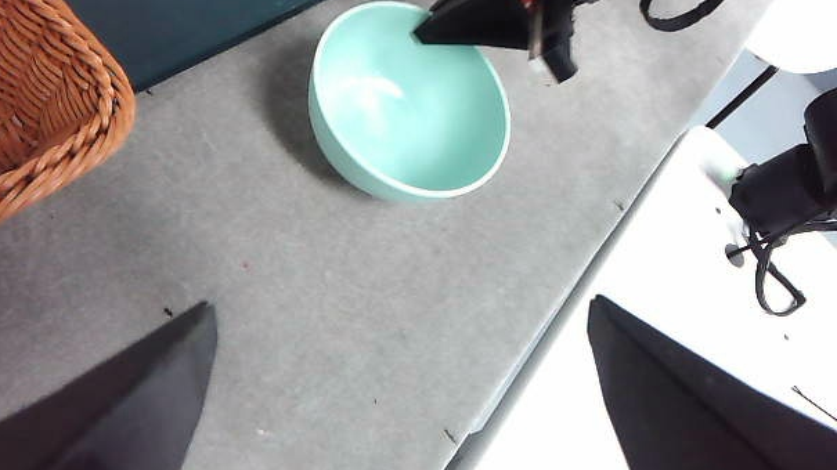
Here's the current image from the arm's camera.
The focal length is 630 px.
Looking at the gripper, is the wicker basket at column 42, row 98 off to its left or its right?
left
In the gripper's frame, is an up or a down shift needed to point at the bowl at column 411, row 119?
down
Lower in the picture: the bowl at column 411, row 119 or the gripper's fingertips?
The gripper's fingertips.
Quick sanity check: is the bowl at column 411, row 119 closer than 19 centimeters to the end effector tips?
No.
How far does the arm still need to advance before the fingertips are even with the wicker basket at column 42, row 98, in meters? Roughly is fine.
0.18
